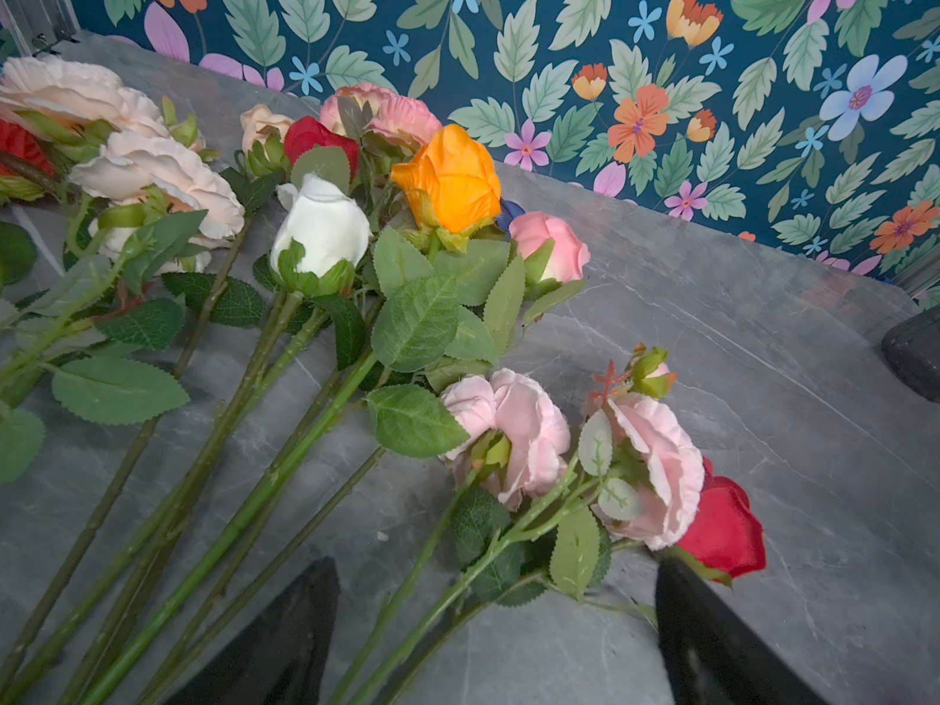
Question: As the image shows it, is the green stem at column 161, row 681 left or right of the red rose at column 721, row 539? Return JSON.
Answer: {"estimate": "left"}

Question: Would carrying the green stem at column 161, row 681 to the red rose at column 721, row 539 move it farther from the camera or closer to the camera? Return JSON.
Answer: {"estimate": "farther"}

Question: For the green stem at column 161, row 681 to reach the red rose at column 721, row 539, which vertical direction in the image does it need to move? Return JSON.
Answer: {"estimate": "up"}

